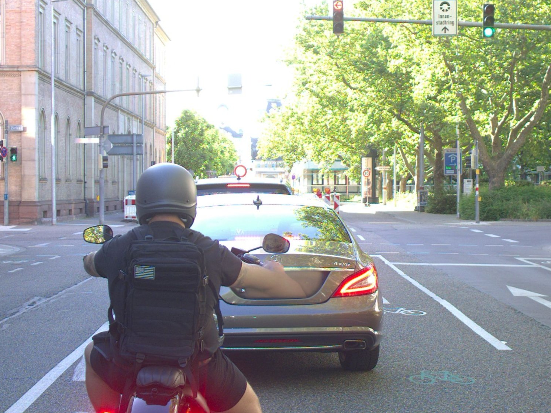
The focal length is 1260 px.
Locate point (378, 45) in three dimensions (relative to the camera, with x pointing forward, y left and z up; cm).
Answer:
(7019, -574, 890)

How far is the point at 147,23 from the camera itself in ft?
262

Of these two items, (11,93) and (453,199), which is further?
(453,199)

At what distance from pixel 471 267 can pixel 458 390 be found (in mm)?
14757

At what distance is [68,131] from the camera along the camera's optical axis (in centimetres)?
5385

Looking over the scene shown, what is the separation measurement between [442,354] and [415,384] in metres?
1.71

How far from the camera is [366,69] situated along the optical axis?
7677 cm

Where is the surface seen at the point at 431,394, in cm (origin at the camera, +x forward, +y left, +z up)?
(933, -115, -138)

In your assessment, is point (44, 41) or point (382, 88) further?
point (382, 88)

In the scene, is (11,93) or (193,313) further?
(11,93)

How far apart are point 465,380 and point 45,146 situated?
40.0m

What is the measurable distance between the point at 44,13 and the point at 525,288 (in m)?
32.9

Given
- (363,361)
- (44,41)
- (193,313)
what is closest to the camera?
(193,313)

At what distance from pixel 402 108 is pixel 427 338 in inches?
2353

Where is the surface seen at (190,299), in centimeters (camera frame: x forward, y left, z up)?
(484, 32, -35)

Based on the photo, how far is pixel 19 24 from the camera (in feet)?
159

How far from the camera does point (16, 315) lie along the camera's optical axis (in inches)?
606

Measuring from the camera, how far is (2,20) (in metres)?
48.6

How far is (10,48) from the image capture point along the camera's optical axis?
49.0 m

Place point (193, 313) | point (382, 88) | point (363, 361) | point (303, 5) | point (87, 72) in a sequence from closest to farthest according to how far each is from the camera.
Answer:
point (193, 313), point (363, 361), point (87, 72), point (382, 88), point (303, 5)

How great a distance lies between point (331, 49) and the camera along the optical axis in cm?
7386

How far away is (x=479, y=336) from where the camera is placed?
12.9m

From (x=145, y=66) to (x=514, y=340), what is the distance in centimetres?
6752
